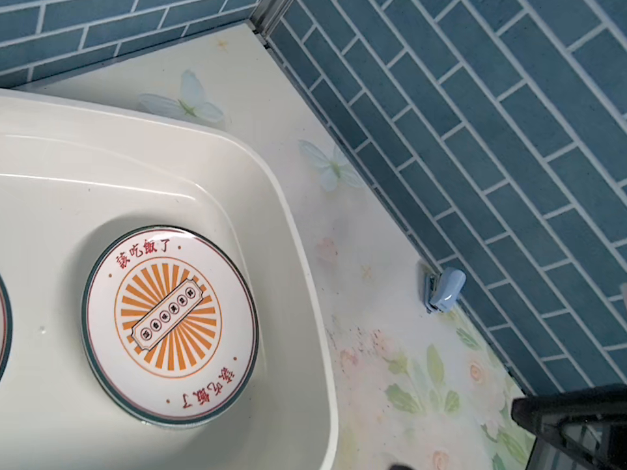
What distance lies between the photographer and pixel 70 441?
31.9cm

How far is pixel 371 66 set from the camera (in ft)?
2.35

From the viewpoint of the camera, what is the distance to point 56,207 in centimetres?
37.6

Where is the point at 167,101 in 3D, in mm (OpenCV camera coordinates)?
(-184, -157, 523)

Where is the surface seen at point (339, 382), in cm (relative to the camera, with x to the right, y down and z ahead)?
(2.3, 15.8, 53.0)

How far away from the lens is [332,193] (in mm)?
657

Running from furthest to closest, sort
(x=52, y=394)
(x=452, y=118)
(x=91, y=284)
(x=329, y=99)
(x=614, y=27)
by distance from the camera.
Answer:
(x=329, y=99) → (x=452, y=118) → (x=614, y=27) → (x=91, y=284) → (x=52, y=394)

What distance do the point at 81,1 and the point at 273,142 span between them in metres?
0.30

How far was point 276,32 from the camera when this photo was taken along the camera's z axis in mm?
768

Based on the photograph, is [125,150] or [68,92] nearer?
[125,150]

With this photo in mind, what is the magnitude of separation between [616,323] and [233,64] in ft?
1.99

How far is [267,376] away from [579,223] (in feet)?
1.51

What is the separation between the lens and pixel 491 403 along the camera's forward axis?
0.69 m

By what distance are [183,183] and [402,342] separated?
349mm

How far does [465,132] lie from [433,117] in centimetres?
4.7

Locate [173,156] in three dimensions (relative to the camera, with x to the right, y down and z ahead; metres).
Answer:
(-0.146, -0.075, 0.434)

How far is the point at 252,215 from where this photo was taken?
47.3cm

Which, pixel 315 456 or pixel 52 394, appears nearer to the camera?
pixel 52 394

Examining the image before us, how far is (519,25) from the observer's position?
61.4 cm

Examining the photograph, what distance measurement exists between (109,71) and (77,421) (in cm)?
36.9

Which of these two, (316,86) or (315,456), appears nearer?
(315,456)

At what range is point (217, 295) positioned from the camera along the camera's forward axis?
0.45 m

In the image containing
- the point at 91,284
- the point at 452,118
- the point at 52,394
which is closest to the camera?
the point at 52,394
